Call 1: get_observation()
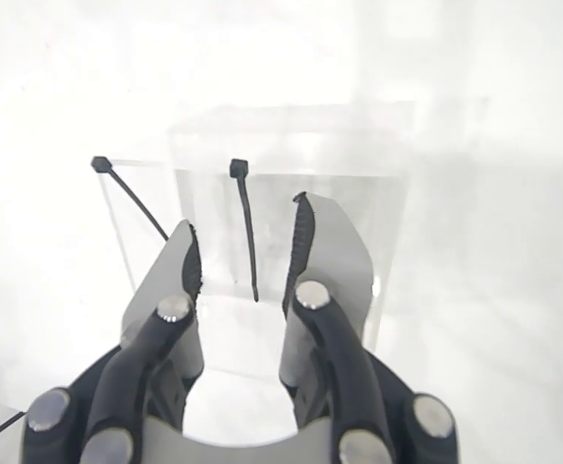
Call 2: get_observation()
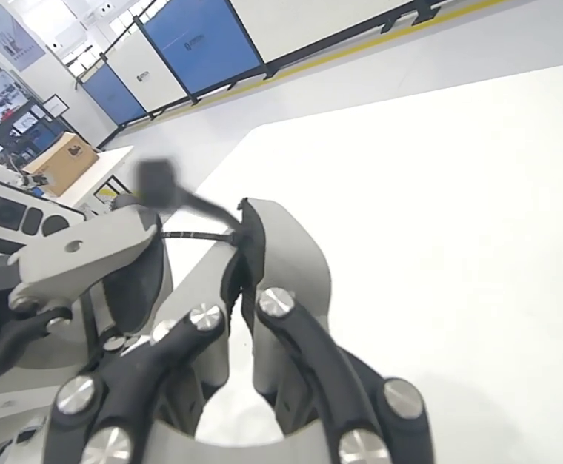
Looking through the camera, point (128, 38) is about 3.357 metres away.
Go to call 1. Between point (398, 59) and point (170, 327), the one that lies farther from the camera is point (398, 59).
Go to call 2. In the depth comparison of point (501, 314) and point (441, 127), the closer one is point (501, 314).
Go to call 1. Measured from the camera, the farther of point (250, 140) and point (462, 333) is point (462, 333).
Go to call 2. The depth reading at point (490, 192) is 0.300 metres.
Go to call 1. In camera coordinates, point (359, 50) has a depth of 0.110 metres.
